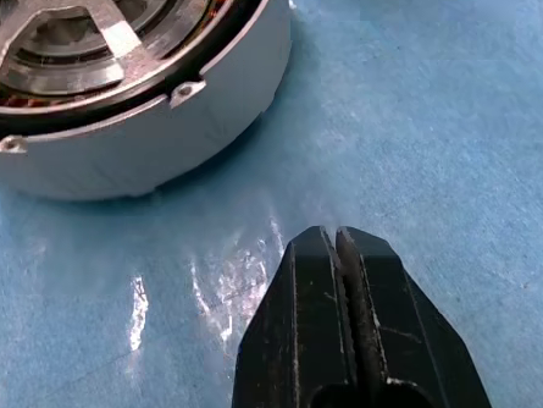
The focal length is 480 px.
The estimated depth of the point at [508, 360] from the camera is 9.3 cm.
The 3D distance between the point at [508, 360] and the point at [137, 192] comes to 8.3 cm.
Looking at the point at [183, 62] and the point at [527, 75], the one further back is the point at [527, 75].
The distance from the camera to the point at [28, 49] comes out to 10.6 cm.
